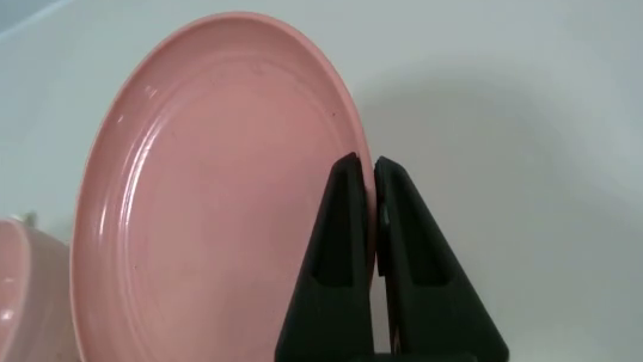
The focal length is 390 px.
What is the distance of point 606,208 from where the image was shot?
0.169 metres

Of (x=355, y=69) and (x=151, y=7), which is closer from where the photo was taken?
(x=355, y=69)

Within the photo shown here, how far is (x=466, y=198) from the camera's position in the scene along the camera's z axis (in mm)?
204

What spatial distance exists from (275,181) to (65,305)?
20.4cm

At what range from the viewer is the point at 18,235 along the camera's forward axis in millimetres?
273

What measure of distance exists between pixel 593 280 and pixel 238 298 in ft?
0.494

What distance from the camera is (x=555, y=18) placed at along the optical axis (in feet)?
0.708

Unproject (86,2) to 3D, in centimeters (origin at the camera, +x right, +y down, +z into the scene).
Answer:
(-35.3, -26.8, 60.0)

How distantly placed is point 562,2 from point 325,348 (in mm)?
243

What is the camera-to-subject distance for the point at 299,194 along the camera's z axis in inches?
5.61

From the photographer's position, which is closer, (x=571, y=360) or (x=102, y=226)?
(x=571, y=360)

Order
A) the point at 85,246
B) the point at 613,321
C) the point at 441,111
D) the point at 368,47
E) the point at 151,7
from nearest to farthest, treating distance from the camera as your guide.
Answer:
1. the point at 613,321
2. the point at 85,246
3. the point at 441,111
4. the point at 368,47
5. the point at 151,7

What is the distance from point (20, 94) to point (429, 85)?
24.52 inches

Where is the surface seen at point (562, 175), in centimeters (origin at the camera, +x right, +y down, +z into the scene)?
(11.8, -0.3, 18.4)

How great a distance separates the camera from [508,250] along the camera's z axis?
18.5 cm

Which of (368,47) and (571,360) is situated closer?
(571,360)

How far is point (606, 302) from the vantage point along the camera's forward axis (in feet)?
0.516

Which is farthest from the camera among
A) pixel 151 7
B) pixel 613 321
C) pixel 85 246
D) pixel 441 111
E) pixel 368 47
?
pixel 151 7

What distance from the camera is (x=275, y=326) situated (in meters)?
0.142

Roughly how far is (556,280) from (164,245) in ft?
0.583

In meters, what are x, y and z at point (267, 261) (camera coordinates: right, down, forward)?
(-0.020, 0.030, 0.148)

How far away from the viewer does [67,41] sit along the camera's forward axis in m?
0.581

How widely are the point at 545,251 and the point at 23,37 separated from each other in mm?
854
